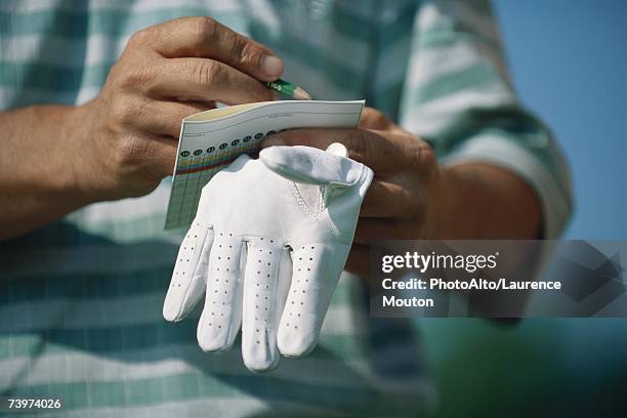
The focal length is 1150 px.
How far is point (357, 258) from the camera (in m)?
0.789
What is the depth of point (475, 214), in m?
0.877
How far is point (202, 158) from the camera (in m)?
0.701
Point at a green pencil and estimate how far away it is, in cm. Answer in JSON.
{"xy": [289, 89], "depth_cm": 73.7}
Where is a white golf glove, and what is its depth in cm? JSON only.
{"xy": [269, 250], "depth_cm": 67.9}
